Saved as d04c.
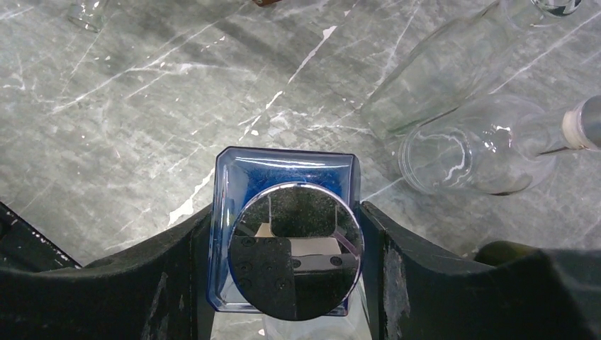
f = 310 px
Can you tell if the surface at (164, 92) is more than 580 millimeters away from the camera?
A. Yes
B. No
B.
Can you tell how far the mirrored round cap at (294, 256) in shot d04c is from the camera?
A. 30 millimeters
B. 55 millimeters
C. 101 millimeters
C.
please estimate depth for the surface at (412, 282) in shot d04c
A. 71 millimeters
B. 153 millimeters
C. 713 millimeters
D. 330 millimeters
A.
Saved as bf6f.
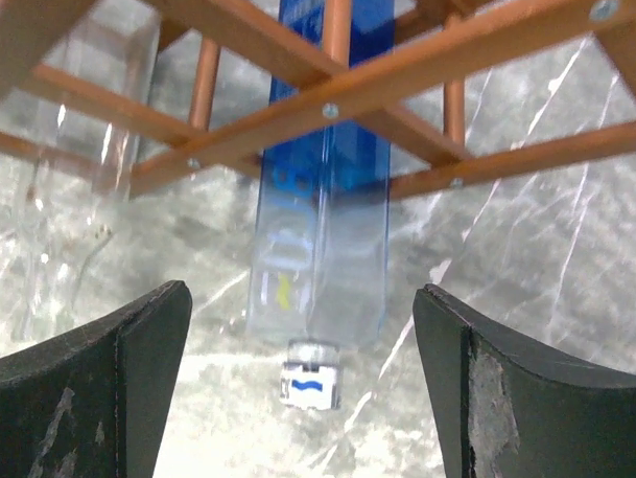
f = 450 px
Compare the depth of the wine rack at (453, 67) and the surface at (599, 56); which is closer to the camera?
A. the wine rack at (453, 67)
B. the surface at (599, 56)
A.
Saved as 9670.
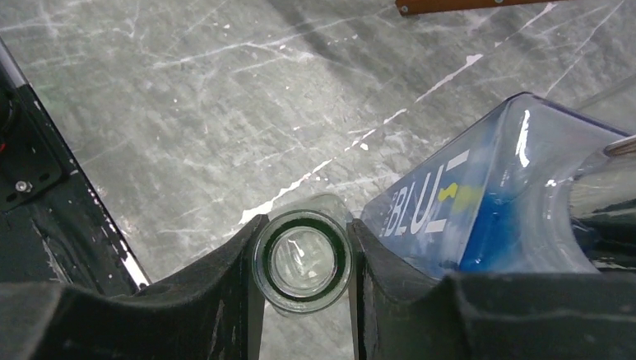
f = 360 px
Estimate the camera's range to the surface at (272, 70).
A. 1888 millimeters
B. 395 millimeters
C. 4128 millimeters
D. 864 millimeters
B.
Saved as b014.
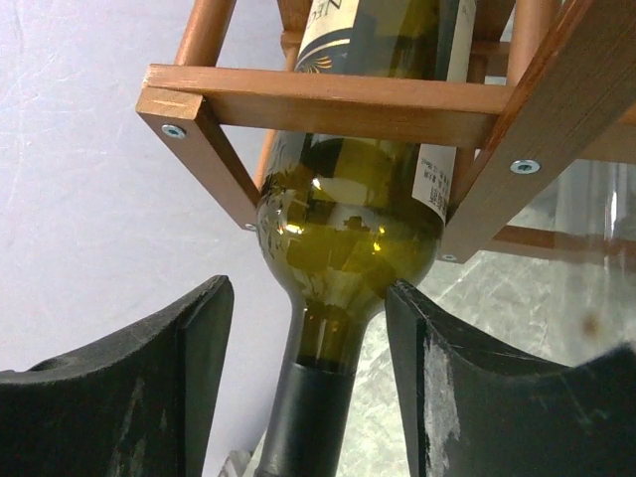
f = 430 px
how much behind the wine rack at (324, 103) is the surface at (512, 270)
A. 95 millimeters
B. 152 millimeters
B.
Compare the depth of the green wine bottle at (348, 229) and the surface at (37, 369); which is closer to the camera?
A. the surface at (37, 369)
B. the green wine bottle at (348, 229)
A.
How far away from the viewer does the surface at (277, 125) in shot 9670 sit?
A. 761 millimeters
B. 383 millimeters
B.
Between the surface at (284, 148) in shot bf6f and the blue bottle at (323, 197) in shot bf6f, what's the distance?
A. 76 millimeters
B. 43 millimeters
B.
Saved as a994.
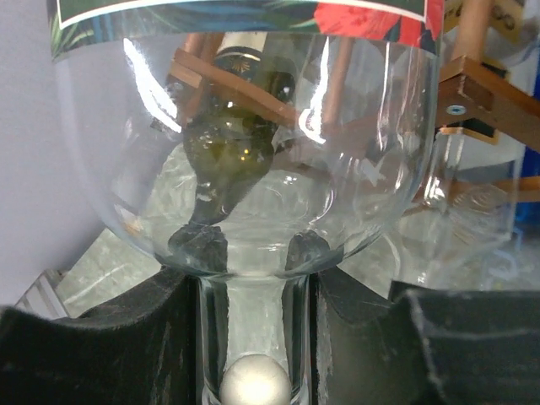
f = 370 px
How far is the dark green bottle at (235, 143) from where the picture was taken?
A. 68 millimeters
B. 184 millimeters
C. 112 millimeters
A.
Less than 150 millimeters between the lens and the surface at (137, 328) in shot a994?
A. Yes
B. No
A.
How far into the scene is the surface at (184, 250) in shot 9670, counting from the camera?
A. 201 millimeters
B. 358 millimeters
B.
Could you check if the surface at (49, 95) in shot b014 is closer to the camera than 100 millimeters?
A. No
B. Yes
A.
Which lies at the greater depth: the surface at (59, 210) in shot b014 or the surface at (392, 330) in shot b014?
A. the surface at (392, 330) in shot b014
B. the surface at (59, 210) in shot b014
B.
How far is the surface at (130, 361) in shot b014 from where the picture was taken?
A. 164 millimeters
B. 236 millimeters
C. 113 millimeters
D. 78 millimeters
D.
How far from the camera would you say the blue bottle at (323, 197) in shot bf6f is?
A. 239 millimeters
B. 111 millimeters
A.
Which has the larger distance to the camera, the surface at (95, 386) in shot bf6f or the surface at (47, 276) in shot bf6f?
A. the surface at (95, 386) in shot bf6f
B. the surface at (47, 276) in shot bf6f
B.
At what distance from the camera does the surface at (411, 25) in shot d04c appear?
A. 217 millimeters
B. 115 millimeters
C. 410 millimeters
C.
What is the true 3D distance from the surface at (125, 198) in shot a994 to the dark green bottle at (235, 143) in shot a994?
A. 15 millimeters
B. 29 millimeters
B.
